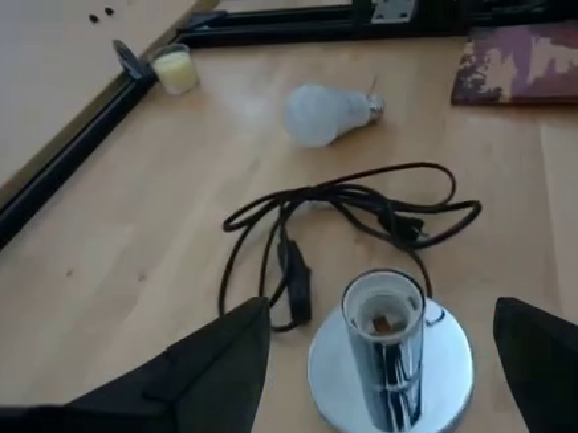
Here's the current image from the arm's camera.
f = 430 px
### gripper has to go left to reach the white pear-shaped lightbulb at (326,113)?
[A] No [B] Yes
B

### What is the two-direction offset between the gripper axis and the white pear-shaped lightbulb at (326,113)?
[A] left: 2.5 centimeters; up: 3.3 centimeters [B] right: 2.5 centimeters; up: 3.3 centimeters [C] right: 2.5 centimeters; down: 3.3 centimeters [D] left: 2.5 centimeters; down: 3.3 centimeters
A

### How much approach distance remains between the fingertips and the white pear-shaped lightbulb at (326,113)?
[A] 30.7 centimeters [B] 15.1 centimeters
A

